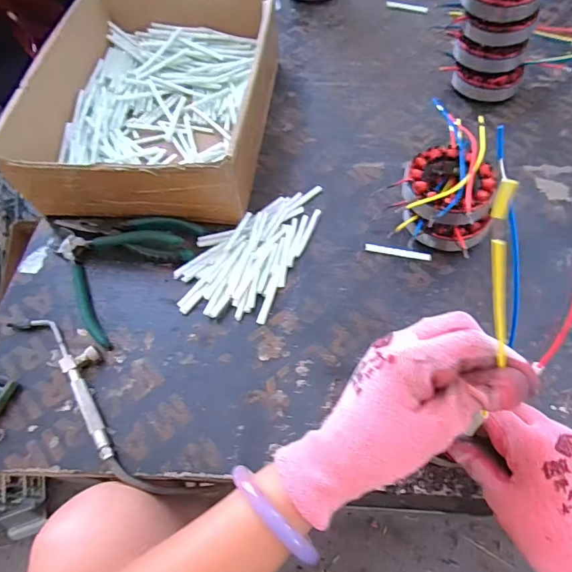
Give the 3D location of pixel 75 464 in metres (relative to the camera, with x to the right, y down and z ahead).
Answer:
(-0.176, 0.150, 0.366)

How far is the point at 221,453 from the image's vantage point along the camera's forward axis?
14.01 inches

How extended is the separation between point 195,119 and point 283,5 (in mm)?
292

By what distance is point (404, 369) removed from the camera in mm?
217

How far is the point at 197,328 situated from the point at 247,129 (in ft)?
0.69

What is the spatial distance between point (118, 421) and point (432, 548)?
26.60 inches

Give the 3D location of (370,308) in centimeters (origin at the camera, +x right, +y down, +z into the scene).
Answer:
(8.3, 2.2, 41.5)

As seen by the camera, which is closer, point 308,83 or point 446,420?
point 446,420

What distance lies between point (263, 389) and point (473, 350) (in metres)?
0.21

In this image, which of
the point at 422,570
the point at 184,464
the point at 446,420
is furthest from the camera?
the point at 422,570

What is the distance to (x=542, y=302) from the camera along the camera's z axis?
15.90 inches

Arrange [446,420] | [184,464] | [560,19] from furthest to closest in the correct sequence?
[560,19]
[184,464]
[446,420]

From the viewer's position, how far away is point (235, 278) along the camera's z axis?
16.95 inches

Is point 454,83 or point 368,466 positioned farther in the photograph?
point 454,83

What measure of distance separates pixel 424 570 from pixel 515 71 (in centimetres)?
81.9

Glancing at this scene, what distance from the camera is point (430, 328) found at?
9.27 inches

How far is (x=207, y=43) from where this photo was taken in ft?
1.97

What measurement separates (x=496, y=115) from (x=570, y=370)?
34.4 centimetres

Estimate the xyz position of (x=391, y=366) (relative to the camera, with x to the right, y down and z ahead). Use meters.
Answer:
(0.056, 0.043, 0.221)

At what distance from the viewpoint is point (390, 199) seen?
18.90 inches

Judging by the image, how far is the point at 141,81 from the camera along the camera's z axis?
0.59 m

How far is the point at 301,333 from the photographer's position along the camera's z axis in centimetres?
40.7

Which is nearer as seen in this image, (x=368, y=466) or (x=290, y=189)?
(x=368, y=466)
